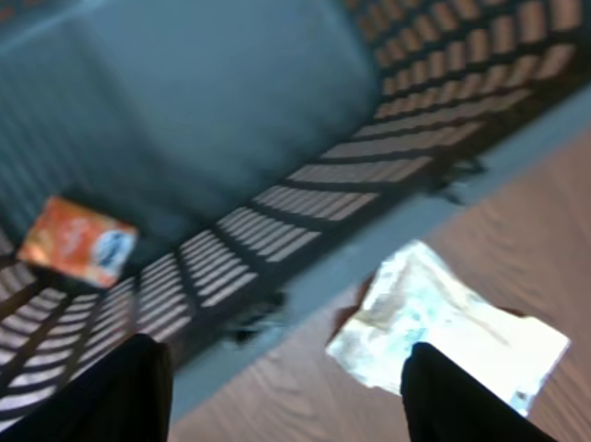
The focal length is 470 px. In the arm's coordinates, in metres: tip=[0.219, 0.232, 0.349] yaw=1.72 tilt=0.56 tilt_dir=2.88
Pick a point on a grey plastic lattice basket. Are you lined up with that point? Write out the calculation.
Grey plastic lattice basket: pixel (260, 89)
Going straight down, the gripper lands at: (206, 271)
Gap right in the picture ≈ 0.059 m
Gap up in the picture ≈ 0.149 m
Picture right, in the arm's axes = (cos(yaw), sin(yaw)) = (cos(1.72), sin(1.72)) = (-0.149, 0.989)
Picture up, in the arm's axes = (-sin(yaw), cos(yaw)) = (-0.989, -0.149)
Move = gap right × picture right + gap up × picture up = 0.059 × (-0.149, 0.989) + 0.149 × (-0.989, -0.149) = (-0.156, 0.036) m
Target = tip + move = (0.219, 0.232) + (-0.156, 0.036) = (0.063, 0.268) m
Distance to move = √((-0.156)² + 0.036²) = 0.160 m
Lined up (within 0.02 m)? 0.160 ≥ 0.02, so no
